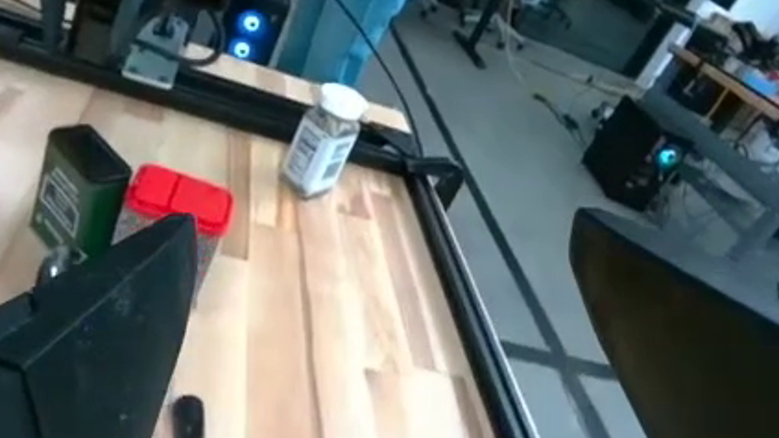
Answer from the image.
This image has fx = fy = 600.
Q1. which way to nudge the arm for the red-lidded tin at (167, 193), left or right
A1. left

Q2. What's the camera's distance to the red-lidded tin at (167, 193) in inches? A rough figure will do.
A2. 15

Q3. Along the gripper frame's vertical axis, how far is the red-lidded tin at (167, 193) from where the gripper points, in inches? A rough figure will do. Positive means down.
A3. 4

